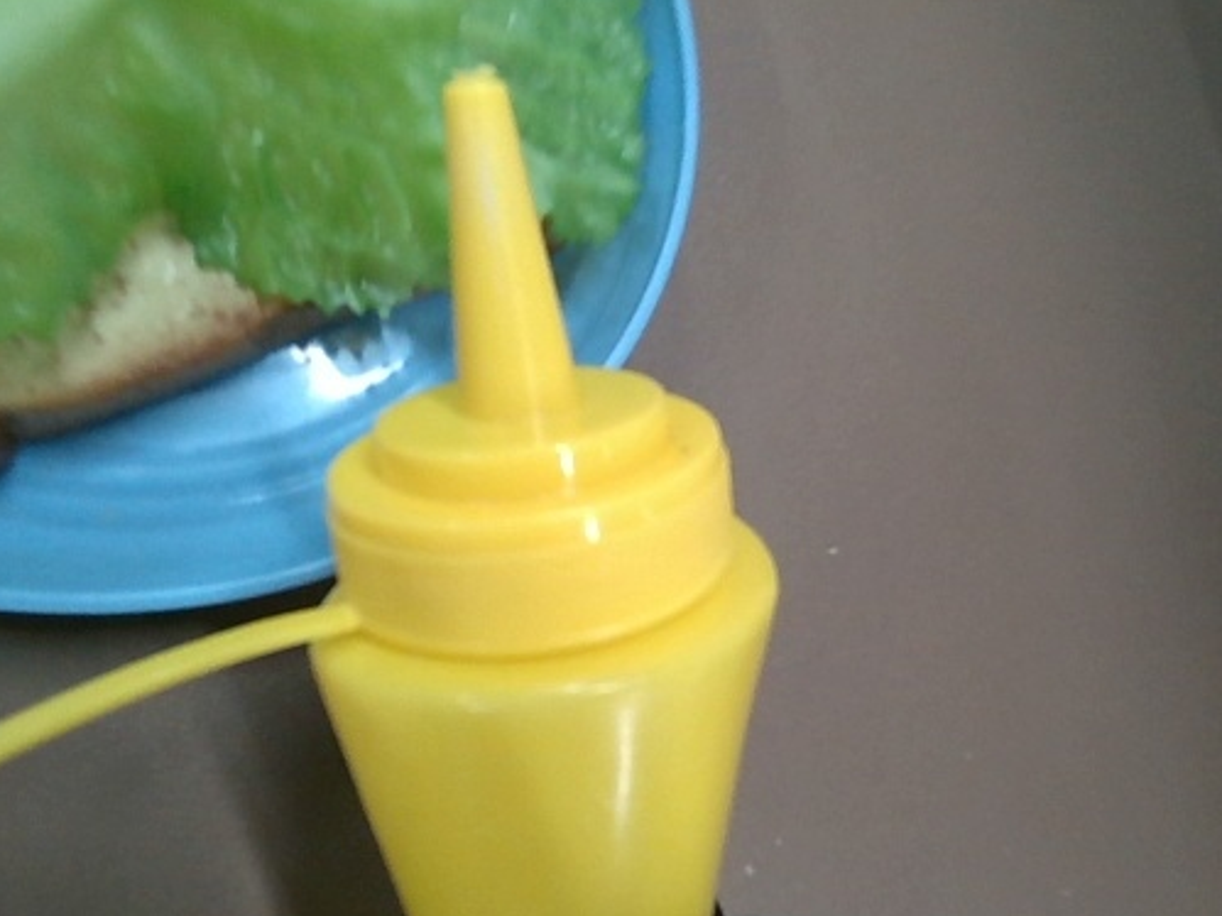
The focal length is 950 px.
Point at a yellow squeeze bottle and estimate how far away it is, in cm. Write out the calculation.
Position in the image: (559, 586)
Edge pixels: (339, 569), (762, 651)
Size in the image = √((762 - 339)² + (651 - 569)²) = 431 px
True size ≈ 3.8 cm
Distance from the camera = focal length · true size / size in the image = 950 · 3.8 / 431 = 8.4 cm
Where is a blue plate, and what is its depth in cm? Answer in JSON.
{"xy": [179, 505], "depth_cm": 15.8}
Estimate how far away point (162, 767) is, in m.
0.162
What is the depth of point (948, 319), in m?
0.245
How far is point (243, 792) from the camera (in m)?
0.167
